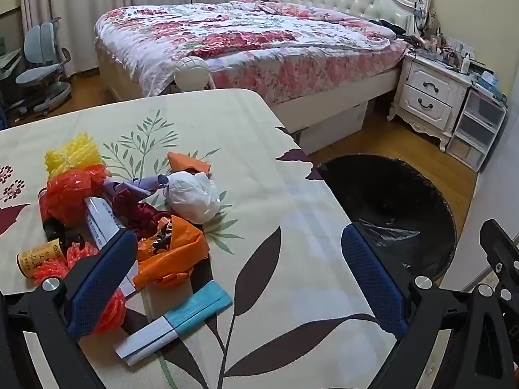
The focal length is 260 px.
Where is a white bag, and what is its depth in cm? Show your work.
Pixel: (191, 196)
Opposite edges: (165, 196), (219, 199)
Apparent size = √((219 − 165)² + (199 − 196)²) = 54 px
Real size ≈ 4.8 cm
Depth = focal length × real size ÷ apparent size = 260 × 4.8 ÷ 54 = 23.1 cm
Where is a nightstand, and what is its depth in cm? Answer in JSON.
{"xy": [429, 91], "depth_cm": 137.3}
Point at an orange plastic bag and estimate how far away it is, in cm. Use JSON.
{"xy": [167, 268], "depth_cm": 16.4}
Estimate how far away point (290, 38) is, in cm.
94.1
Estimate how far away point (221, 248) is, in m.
0.21
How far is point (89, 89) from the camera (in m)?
2.16
